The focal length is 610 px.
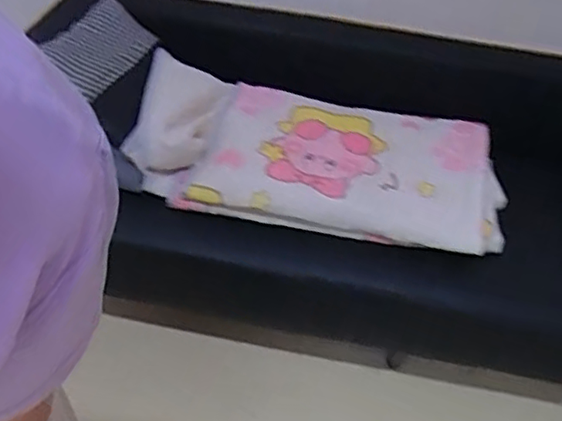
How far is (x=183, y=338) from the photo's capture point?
1.451m

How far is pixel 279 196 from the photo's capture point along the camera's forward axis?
1160 millimetres

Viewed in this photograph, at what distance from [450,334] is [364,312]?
174 mm

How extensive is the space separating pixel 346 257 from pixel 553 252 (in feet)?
1.328

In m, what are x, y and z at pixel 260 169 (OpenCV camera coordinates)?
(-0.040, -0.081, 1.197)

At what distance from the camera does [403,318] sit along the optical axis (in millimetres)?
1178

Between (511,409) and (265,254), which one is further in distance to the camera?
(511,409)

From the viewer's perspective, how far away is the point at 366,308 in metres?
1.185

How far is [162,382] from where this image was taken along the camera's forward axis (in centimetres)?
137.1

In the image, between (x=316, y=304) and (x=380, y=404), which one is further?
(x=380, y=404)

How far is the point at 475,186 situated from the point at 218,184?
1.698ft

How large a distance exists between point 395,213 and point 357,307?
0.200 metres

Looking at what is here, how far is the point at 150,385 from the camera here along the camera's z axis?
53.60 inches

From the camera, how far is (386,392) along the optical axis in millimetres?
1400

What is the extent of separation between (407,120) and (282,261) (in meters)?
0.464

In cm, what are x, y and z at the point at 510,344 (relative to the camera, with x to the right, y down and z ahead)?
(44.4, 25.9, 116.2)

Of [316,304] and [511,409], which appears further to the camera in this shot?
[511,409]

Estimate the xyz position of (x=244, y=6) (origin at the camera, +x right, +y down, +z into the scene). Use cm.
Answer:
(-9.5, -53.3, 159.1)

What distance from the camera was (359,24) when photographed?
4.987 feet

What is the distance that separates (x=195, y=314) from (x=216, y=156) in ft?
1.359

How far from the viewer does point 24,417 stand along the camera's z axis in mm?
382
